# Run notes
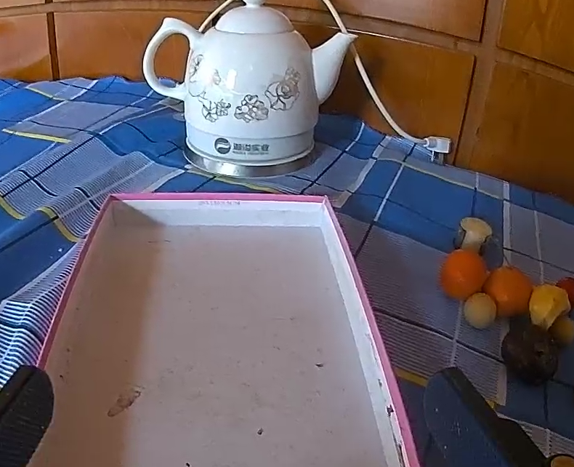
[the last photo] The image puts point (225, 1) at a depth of 23.2 inches.
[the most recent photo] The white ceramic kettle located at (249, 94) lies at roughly 16.6 inches from the camera.
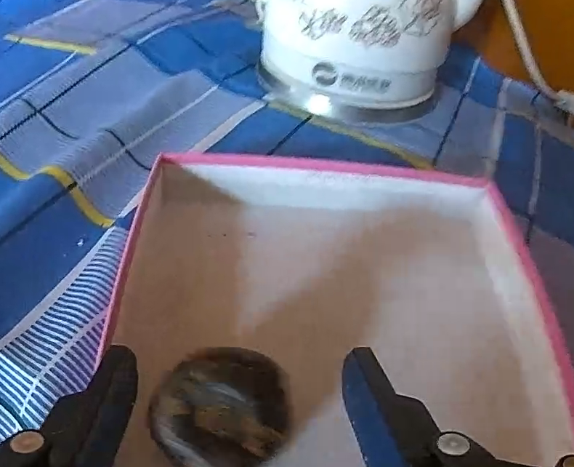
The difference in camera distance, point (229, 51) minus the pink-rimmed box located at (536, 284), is 7.1 inches.
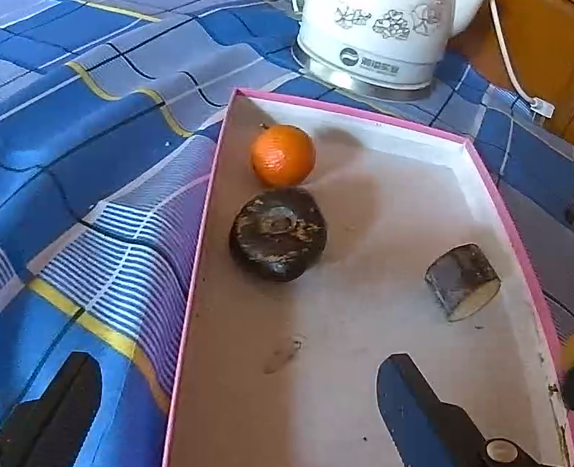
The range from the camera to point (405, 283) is 9.6 inches.
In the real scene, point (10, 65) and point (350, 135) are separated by 12.4 inches, point to point.
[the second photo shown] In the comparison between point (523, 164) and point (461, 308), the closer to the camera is point (461, 308).
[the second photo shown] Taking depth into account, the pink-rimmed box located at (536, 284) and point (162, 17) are 16.9 inches apart.
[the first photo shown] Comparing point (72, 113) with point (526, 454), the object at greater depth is point (72, 113).
